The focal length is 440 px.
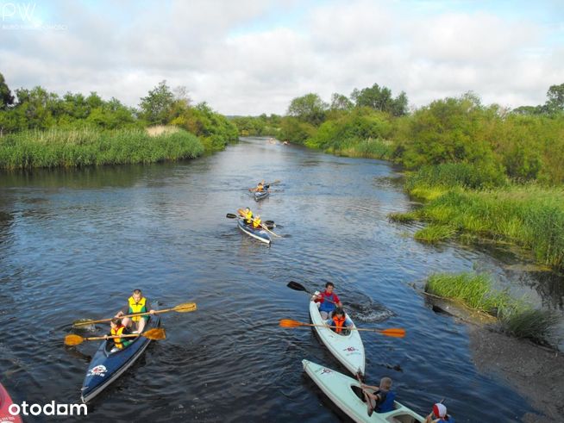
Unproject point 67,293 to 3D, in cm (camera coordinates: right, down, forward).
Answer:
(-787, 301, 1609)

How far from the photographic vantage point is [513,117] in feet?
154

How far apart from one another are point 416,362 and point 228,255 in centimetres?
1074

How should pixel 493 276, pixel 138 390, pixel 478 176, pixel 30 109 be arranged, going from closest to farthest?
pixel 138 390 < pixel 493 276 < pixel 478 176 < pixel 30 109

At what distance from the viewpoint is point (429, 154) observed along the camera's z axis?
42844mm

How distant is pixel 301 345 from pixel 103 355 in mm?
5567

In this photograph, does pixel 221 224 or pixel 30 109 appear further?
pixel 30 109

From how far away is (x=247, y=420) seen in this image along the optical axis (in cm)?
991

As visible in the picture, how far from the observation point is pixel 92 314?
576 inches

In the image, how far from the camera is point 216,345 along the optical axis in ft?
42.5

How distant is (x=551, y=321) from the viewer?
46.4ft

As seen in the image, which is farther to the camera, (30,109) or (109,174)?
(30,109)

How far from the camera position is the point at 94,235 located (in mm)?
23078

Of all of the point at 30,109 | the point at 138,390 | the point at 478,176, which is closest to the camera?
the point at 138,390

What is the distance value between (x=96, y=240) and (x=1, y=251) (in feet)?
13.4

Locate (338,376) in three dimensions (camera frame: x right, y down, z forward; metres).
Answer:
(1.42, 4.16, 11.02)

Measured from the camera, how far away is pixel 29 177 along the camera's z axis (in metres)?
38.8

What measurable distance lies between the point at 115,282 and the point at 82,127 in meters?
39.3

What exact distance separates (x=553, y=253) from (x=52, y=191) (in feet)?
108

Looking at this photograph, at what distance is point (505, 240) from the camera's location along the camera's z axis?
2434 cm

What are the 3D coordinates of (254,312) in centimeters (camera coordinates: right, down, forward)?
(-95, 351, 1526)

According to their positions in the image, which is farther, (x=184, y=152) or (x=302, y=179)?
(x=184, y=152)

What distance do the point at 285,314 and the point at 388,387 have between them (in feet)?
20.1
